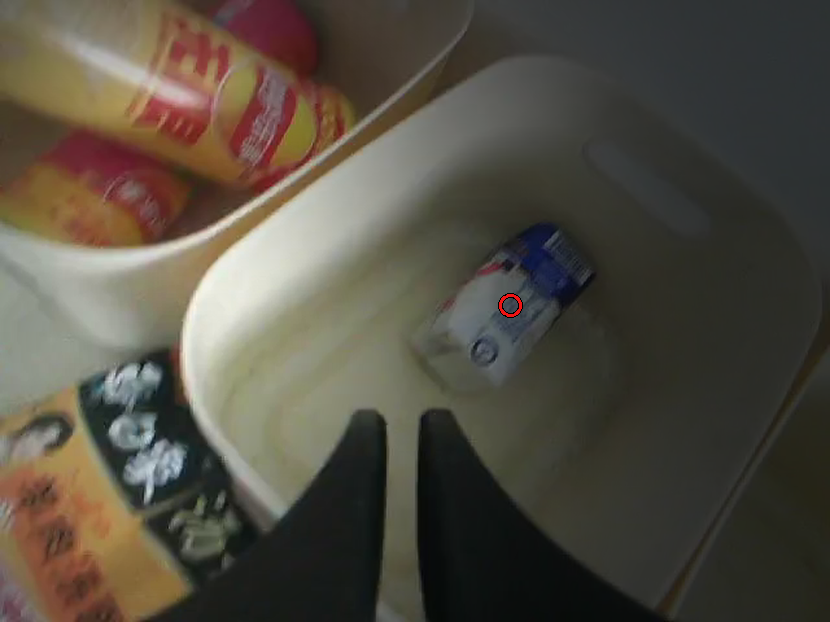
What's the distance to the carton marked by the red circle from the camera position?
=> 327mm
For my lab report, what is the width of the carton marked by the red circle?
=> 47mm
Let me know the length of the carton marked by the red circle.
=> 108mm
